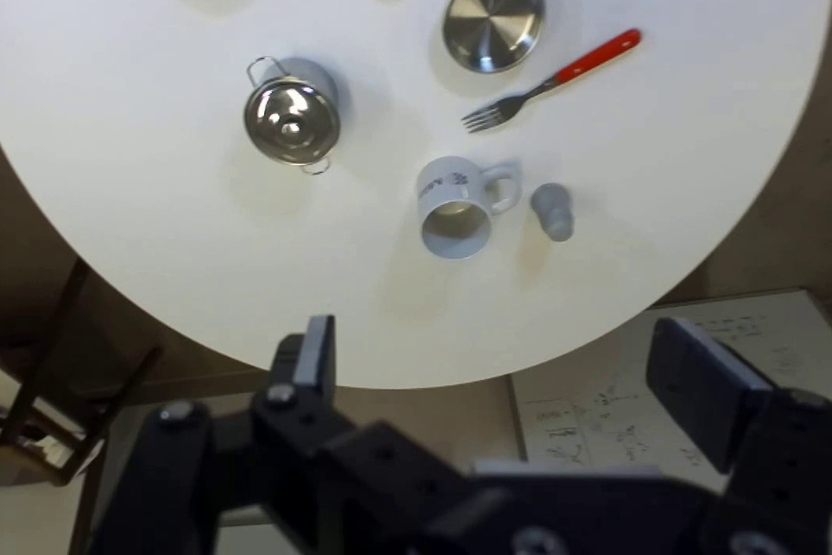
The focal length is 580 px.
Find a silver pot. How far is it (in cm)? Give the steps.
Pixel: (291, 113)
Opposite edges: (288, 164), (296, 58)
Span in pixels = √((296 − 288)² + (164 − 58)²) = 106 px
True span ≈ 10.6 cm
Depth = focal length × true span / span in pixels = 580 × 10.6 / 106 = 58.0 cm
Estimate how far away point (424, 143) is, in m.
0.649
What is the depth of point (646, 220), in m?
0.702
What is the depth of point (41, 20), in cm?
58.7
